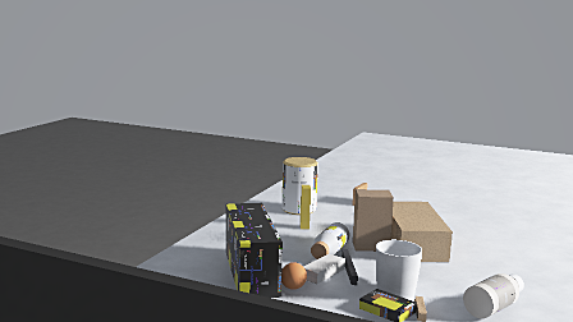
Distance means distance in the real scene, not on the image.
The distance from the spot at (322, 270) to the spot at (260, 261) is 131 millimetres.
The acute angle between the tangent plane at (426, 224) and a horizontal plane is 0°.
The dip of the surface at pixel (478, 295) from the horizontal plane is 89°.
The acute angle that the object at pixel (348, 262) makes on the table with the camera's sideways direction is 87°.
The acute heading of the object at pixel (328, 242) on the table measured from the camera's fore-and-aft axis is 23°.
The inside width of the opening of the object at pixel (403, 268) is 67 millimetres.
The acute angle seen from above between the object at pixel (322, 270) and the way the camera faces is 37°.
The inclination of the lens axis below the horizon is 14°.
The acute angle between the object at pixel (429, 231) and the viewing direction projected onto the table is 4°.
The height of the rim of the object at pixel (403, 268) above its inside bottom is 72 millimetres.
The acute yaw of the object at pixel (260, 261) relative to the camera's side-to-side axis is 79°.
